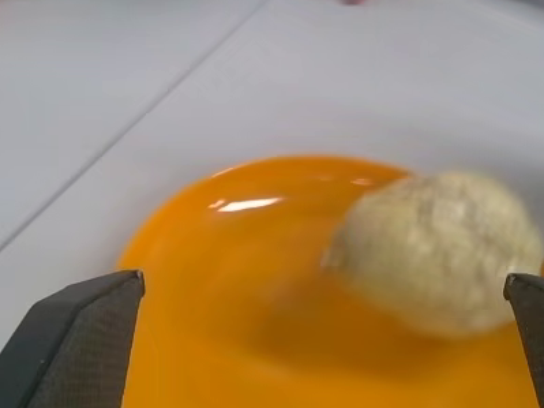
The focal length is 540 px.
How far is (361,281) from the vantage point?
0.613 ft

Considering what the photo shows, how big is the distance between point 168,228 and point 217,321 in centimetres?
4.8

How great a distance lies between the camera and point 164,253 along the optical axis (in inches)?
8.73

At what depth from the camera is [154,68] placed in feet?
1.203

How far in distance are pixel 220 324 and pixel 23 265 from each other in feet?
0.292

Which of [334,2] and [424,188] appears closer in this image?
[424,188]

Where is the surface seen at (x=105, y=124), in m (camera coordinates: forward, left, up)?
(0.309, 0.094, 0.045)

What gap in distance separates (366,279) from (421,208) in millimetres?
31

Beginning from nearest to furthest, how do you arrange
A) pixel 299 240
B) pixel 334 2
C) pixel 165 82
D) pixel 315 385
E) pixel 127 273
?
pixel 127 273 → pixel 315 385 → pixel 299 240 → pixel 165 82 → pixel 334 2

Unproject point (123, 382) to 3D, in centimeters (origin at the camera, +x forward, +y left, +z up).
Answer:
(8.7, 2.5, -3.0)

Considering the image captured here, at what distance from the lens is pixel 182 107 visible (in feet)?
1.097

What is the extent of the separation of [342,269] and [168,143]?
15.0 centimetres

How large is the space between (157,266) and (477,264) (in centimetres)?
12.1

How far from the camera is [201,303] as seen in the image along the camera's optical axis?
21.1 cm

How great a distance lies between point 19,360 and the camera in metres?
0.065

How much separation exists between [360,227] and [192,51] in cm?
25.0

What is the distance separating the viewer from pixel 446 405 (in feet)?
0.620

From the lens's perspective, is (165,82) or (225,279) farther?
(165,82)

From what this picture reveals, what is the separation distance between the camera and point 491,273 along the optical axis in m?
0.179

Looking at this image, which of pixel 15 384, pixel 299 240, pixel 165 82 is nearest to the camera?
pixel 15 384

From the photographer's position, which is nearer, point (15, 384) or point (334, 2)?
point (15, 384)

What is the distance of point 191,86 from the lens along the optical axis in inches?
13.97

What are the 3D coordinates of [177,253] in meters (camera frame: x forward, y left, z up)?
(0.225, 0.039, -0.021)
